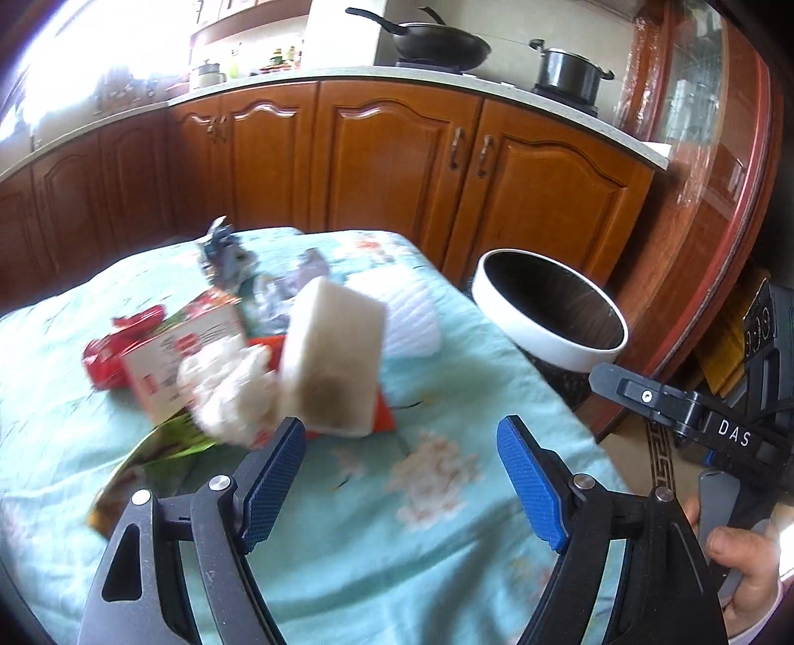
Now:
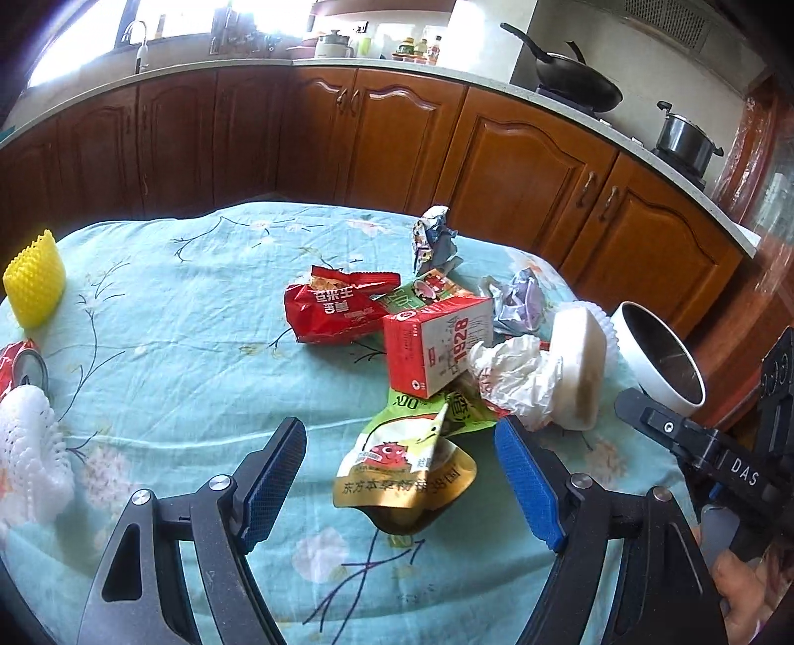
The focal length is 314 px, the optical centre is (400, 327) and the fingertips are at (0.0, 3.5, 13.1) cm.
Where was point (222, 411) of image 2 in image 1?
[59, 460]
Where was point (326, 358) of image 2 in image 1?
[120, 400]
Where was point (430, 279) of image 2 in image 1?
[203, 298]
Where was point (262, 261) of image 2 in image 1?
[95, 322]
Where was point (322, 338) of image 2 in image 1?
[108, 384]
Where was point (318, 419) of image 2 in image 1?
[105, 458]
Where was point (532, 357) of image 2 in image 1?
[227, 363]
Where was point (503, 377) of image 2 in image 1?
[198, 393]
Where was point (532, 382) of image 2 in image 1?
[219, 393]
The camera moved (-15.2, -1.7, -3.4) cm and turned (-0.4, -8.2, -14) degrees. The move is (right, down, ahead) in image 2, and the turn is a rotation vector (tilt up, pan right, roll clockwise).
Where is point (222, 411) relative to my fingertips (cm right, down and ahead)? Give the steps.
Match in image 1: (59, 460)
Lens distortion: too large to triangulate
Depth ≈ 18.3 cm
Right of the camera ≈ -12.1 cm
Down from the camera ≈ 5.7 cm
Offset = (right, down, depth) - fingertips = (-12.1, 5.7, 18.3) - (0.0, 3.5, 13.1) = (-12.1, 2.2, 5.2) cm
If I closed now, would that point be between the fingertips? no
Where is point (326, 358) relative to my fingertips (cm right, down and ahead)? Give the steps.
Match in image 1: (120, 400)
Lens distortion: too large to triangulate
Depth ≈ 23.6 cm
Right of the camera = (x - centre x) * depth / focal length = (326 - 400) * 23.6 / 314 = -5.6 cm
Down from the camera = (y - centre y) * depth / focal length = (358 - 327) * 23.6 / 314 = 2.3 cm
Offset = (right, down, depth) - fingertips = (-5.6, 2.3, 23.6) - (0.0, 3.5, 13.1) = (-5.6, -1.2, 10.5) cm
If I closed now, would that point be between the fingertips? no
